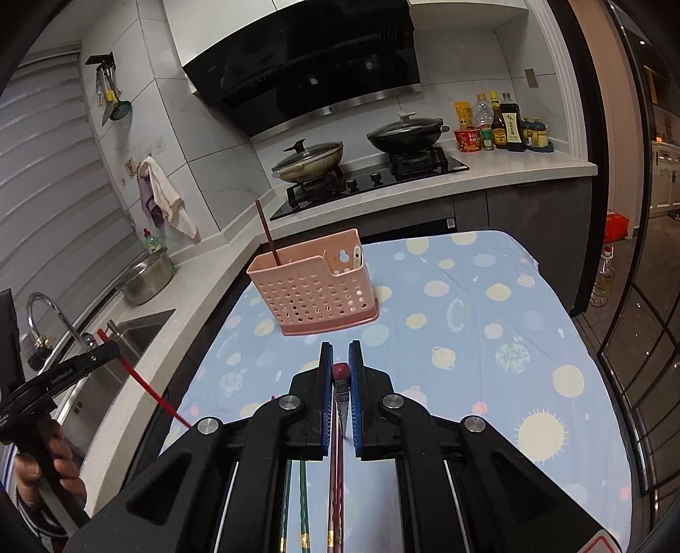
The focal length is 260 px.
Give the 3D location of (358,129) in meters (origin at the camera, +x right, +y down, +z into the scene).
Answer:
(0.082, -0.776, 1.141)

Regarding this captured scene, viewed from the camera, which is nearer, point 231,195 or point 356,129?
point 231,195

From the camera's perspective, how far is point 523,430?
20.9 centimetres

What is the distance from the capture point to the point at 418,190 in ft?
2.420

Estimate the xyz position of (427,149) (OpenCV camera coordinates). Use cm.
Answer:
(34.7, -55.0, 92.0)

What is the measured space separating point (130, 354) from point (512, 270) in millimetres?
1118

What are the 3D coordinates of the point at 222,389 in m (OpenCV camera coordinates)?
(-0.210, 0.183, 0.405)

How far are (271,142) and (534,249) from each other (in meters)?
1.328

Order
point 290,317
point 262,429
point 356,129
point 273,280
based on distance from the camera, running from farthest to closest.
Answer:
1. point 356,129
2. point 290,317
3. point 273,280
4. point 262,429

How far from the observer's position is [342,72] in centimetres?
85.9

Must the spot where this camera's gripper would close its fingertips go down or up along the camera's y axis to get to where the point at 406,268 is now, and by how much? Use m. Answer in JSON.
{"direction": "up", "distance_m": 0.073}

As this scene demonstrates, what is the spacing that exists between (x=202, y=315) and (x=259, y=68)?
3.036ft

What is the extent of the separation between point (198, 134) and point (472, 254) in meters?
1.041

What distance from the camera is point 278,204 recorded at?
1177 millimetres

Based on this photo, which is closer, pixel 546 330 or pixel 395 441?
pixel 395 441

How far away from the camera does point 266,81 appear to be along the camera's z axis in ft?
2.721

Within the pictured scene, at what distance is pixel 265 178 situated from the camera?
1.317m

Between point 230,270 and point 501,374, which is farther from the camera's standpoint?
point 230,270

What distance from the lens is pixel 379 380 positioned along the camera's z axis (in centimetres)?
8.7

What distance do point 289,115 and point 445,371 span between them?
1.251m

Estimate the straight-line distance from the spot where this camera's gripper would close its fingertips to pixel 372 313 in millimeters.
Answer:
317

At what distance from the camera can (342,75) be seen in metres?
0.874

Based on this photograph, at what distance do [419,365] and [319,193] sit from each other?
84.9cm

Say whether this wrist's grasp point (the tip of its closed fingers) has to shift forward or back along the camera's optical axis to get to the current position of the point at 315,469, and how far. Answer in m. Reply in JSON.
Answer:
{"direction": "forward", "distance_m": 0.128}

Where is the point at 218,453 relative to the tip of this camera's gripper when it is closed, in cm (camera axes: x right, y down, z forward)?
(-3.3, 0.7, -7.6)

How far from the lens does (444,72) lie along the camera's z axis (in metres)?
0.892

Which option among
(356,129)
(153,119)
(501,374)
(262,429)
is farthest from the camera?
(356,129)
